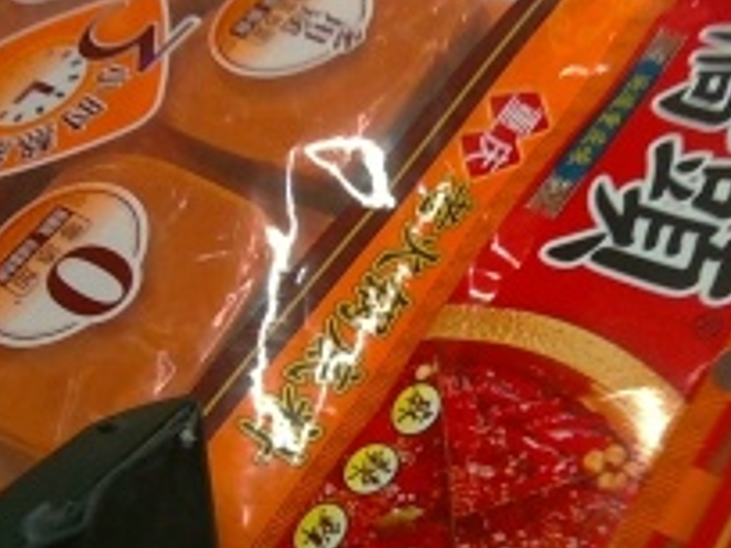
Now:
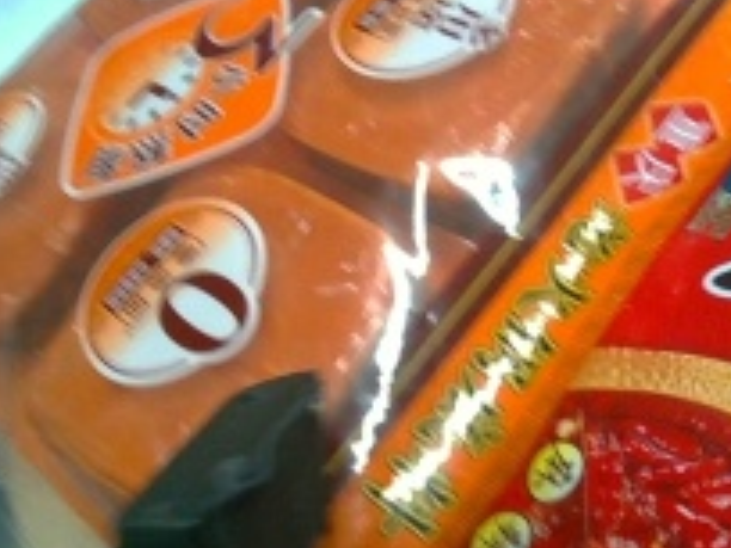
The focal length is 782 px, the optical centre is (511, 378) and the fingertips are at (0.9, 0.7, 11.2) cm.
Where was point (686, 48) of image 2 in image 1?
[522, 45]
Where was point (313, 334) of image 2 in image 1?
[192, 296]
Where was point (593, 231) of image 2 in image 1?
[442, 200]
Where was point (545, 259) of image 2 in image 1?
[401, 226]
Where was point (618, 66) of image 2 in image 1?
[462, 63]
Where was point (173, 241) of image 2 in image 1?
[61, 221]
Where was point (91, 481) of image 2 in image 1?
out of view
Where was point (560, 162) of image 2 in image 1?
[413, 144]
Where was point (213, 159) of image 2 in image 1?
[97, 148]
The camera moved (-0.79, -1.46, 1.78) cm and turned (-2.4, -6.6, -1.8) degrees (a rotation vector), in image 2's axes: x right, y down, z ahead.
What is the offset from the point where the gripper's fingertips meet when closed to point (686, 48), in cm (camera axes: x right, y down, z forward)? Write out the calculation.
In image 1: (522, 45)
Lens distortion: small
Without the rotation = (522, 45) rotated by (2.4, 6.6, 1.8) degrees = (625, 4)
Shift in x = 625 - 686 = -61 px
Pixels from centre = 625 - 511 = 114 px
Depth = (focal length × move right - pixels from centre × move ahead) / shift = (782 × (-0.79) - 114 × 1.78) / (-61) = (-617.78 - 202.92) / (-61) = -820.7 / (-61) = 13.5 cm
Right of the camera = (x - centre x) × depth / focal length = (686 - 511) × 13.5 / 782 = 3.0 cm
Down from the camera = (y - centre y) × depth / focal length = (48 - 378) × 13.5 / 782 = -5.7 cm
Offset = (right, down, depth) - fingertips = (3.0, -5.7, 13.5) - (0.9, 0.7, 11.2) = (2.1, -6.4, 2.3) cm
Between the fingers? no
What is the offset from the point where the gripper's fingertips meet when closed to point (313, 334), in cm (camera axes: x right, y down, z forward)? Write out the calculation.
In image 1: (192, 296)
Lens distortion: small
Without the rotation = (192, 296) rotated by (2.4, 6.6, 1.8) degrees = (294, 258)
Shift in y = 258 - 334 = -76 px
Pixels from centre = 258 - 378 = -120 px
Depth = (focal length × move down - pixels from centre × move ahead) / shift = (782 × (-1.46) - (-120) × 1.78) / (-76) = (-1141.72 - (-213.6)) / (-76) = -928.12 / (-76) = 12.2 cm
Right of the camera = (x - centre x) × depth / focal length = (313 - 511) × 12.2 / 782 = -3.1 cm
Down from the camera = (y - centre y) × depth / focal length = (334 - 378) × 12.2 / 782 = -0.7 cm
Offset = (right, down, depth) - fingertips = (-3.1, -0.7, 12.2) - (0.9, 0.7, 11.2) = (-4.0, -1.4, 1.0) cm
Between the fingers? maybe
